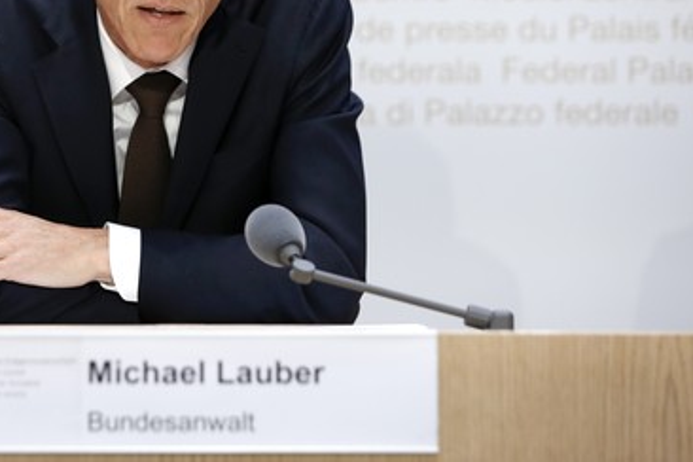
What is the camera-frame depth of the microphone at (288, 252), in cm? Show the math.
Edge pixels: (252, 213), (511, 331)
True size parallel to the image plane ≈ 39.5 cm
Size in pixels = √((511 - 252)² + (331 - 213)²) = 285 px
Focal length ≈ 3030 px
Distance = focal length × true size / size in pixels = 3030 × 39.5 / 285 = 419.9 cm
